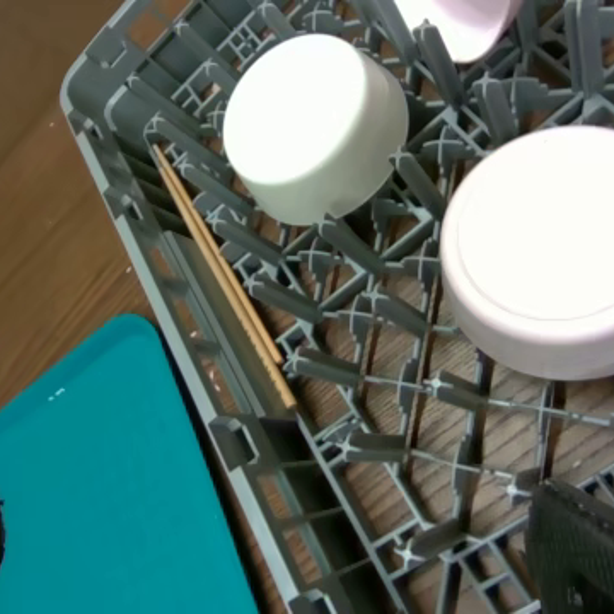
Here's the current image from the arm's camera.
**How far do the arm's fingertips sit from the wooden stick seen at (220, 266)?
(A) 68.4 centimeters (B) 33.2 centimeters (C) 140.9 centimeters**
(B) 33.2 centimeters

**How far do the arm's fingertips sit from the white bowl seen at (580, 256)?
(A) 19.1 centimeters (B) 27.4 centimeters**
(A) 19.1 centimeters

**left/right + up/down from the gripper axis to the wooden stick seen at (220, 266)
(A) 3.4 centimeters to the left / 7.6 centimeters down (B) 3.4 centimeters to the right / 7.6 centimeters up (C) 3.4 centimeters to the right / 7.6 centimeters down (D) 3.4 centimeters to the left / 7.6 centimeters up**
(A) 3.4 centimeters to the left / 7.6 centimeters down

